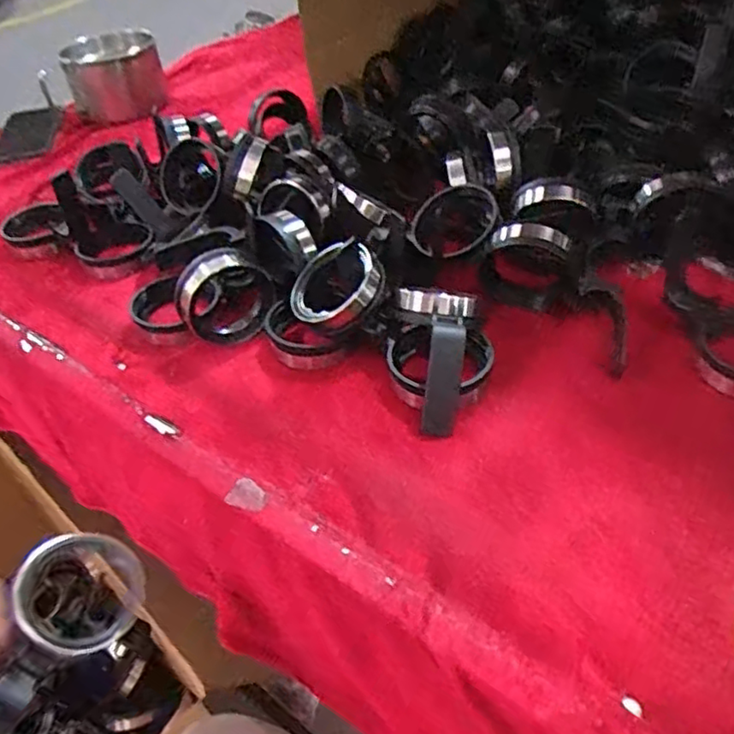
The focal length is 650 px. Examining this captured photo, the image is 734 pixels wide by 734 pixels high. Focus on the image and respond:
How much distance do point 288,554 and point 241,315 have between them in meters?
0.220

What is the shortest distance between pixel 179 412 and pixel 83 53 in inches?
26.45

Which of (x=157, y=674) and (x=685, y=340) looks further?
(x=157, y=674)

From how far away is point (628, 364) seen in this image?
43.9cm

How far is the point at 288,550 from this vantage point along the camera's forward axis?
37.8 cm

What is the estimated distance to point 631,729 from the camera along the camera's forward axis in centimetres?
28.4

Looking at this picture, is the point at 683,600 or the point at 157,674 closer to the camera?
the point at 683,600

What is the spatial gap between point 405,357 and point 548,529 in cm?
16.0

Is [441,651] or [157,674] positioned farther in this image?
[157,674]

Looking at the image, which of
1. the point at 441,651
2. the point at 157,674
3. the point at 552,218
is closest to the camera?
the point at 441,651

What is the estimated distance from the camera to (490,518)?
37.5cm

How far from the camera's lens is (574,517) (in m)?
0.372

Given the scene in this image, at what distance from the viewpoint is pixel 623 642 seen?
315 millimetres

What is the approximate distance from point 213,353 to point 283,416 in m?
0.090

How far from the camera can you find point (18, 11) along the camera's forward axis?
1.615 meters

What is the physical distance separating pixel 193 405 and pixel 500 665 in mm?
267

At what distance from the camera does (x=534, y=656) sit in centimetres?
31.2

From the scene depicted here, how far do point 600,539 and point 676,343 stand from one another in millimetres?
162

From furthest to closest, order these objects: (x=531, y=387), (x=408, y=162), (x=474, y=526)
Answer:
(x=408, y=162) → (x=531, y=387) → (x=474, y=526)

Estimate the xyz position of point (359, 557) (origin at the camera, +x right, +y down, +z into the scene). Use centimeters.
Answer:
(-0.4, 10.6, 36.1)

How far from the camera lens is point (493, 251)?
1.606 feet

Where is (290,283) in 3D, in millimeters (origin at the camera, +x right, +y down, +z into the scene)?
(-59, -65, 505)

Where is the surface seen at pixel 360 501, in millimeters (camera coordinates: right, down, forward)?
(-4, 81, 391)
